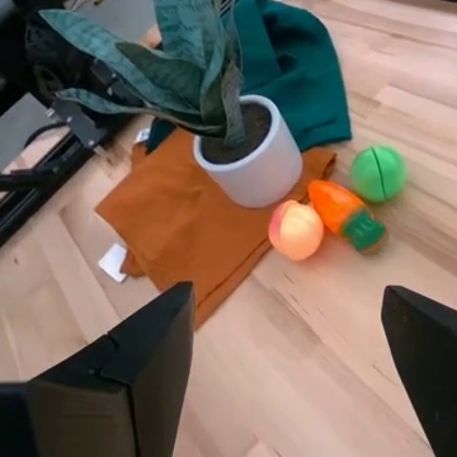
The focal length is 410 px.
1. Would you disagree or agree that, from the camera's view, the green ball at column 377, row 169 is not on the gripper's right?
disagree
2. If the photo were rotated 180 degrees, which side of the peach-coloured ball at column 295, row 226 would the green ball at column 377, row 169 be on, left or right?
left
